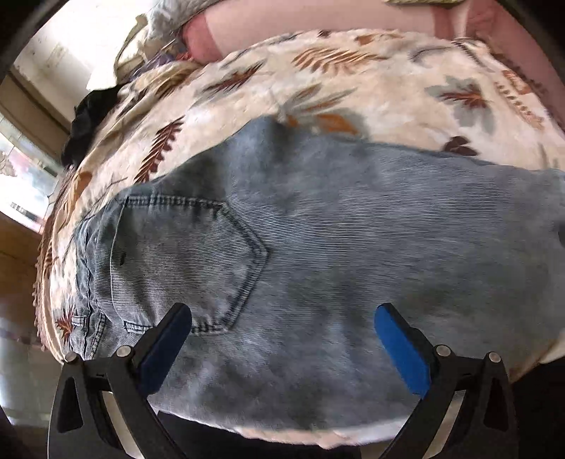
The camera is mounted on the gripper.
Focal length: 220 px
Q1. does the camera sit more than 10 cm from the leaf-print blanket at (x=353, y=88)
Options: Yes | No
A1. Yes

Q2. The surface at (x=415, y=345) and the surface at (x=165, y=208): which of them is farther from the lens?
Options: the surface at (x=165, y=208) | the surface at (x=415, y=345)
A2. the surface at (x=165, y=208)

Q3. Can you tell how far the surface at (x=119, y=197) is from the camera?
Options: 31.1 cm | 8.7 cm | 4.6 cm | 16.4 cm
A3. 16.4 cm

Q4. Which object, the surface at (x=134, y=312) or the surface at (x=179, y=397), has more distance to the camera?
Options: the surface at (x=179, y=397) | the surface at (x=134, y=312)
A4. the surface at (x=134, y=312)

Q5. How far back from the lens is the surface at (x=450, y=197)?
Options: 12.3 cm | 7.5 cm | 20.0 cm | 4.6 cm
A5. 12.3 cm

